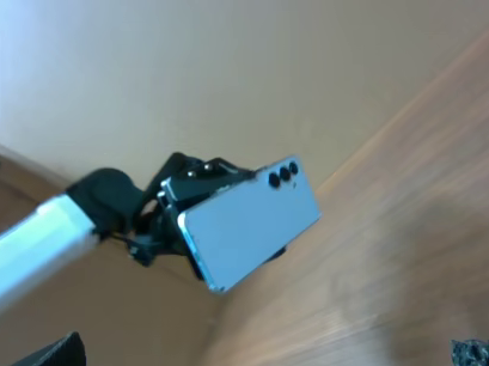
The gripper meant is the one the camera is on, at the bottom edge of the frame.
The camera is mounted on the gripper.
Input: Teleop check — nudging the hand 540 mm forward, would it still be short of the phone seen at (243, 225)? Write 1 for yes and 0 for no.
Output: 0
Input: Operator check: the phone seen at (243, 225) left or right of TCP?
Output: left
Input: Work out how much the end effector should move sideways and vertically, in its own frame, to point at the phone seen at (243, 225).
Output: 26 mm left; 71 mm down
